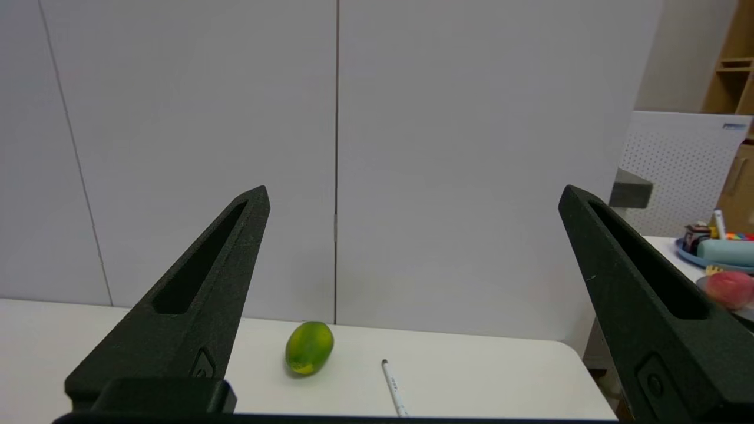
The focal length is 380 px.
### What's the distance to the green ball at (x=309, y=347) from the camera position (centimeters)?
approximately 53.4cm

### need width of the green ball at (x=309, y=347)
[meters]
approximately 0.061m

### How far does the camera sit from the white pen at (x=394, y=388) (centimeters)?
approximately 53.4cm

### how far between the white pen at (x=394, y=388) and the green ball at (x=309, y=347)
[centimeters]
approximately 13.2cm

